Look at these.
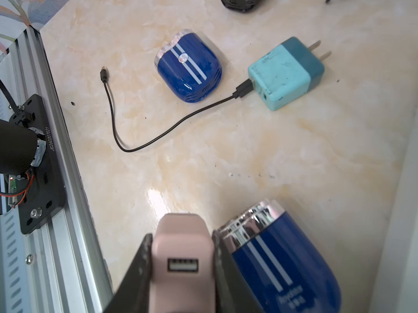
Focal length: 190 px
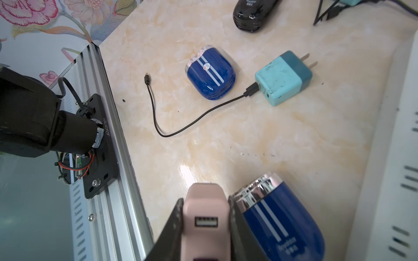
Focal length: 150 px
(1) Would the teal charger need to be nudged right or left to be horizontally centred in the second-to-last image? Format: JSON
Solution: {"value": "left"}
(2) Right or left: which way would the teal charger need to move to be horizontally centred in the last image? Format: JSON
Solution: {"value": "left"}
